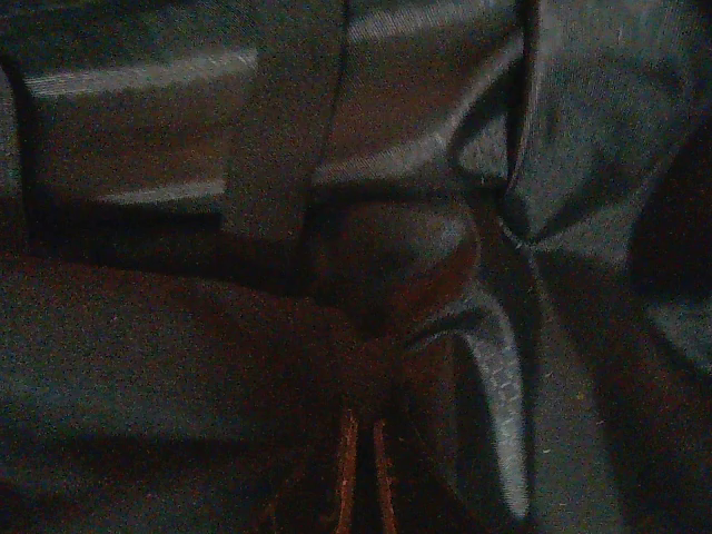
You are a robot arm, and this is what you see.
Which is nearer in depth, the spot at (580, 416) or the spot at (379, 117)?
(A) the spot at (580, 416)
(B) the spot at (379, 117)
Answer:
(B)
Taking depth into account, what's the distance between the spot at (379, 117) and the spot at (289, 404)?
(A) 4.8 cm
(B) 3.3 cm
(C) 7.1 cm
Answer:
(C)
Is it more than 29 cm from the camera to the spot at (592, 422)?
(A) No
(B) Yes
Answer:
(A)
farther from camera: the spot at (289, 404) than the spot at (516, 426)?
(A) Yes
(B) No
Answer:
(B)
